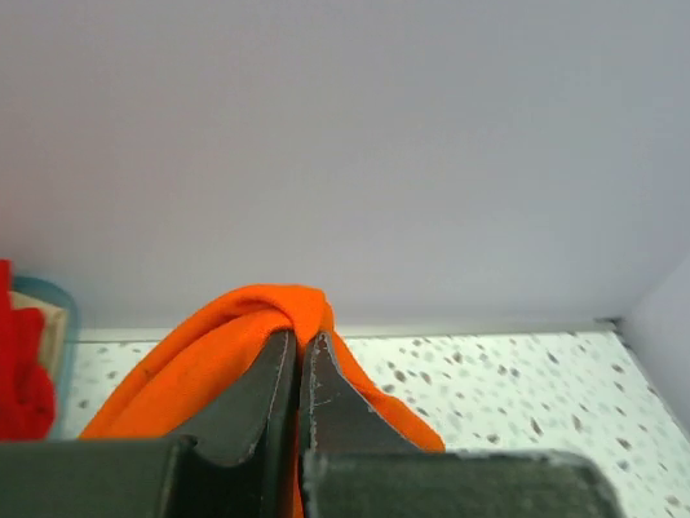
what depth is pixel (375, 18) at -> Approximately 456 mm.
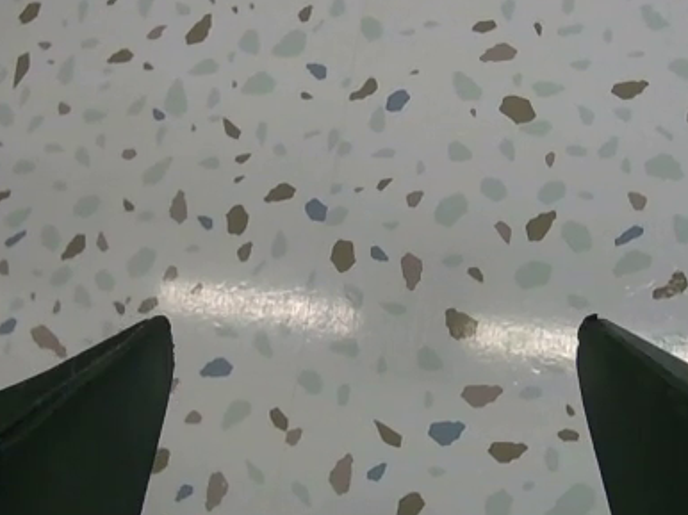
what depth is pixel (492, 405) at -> Approximately 359 mm.
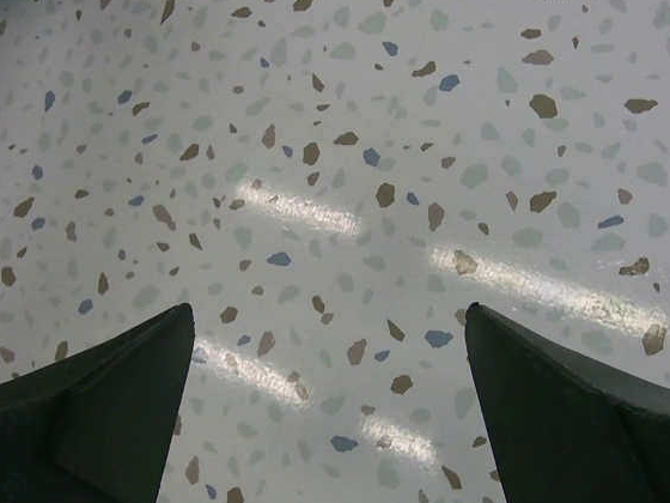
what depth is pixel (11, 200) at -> Approximately 453 mm.
